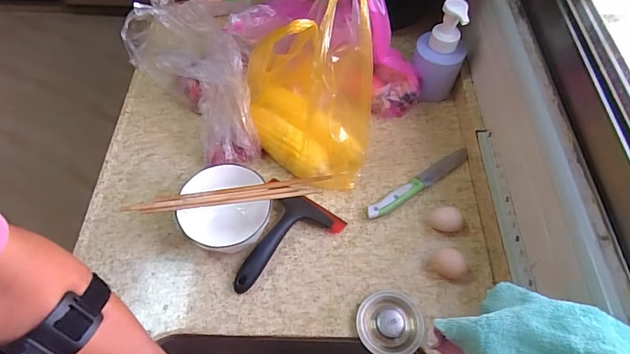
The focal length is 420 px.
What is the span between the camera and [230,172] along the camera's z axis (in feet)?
1.949

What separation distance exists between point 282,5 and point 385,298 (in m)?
0.518

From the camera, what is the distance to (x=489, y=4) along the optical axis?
25.48 inches

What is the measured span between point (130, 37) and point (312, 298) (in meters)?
0.505

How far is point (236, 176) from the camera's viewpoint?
1.943ft

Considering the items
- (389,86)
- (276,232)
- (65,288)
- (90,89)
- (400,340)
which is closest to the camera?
(65,288)

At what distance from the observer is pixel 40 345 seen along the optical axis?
30.7 cm

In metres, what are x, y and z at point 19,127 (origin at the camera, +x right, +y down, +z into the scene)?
(-1.243, -0.207, 1.771)

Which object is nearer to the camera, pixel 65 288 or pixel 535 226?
pixel 65 288

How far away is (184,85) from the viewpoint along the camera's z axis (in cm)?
69.6

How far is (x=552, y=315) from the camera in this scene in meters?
0.338

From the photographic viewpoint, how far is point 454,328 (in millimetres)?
355

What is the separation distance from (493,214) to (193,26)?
1.834 feet

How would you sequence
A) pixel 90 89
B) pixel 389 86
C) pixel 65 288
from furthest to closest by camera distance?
pixel 90 89 > pixel 389 86 > pixel 65 288

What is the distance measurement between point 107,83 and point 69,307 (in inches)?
64.95

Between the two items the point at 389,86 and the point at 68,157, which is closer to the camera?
the point at 389,86

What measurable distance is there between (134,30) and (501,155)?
0.601 meters

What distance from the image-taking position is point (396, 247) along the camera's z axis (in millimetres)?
604

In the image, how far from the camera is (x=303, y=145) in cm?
61.8

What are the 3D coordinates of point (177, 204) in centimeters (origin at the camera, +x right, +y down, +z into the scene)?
(-18.0, 3.6, 55.3)

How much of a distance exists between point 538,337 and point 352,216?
0.332 meters

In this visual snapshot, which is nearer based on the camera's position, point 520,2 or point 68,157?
point 520,2

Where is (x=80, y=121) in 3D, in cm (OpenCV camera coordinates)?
(-94.4, -22.3, 169.3)
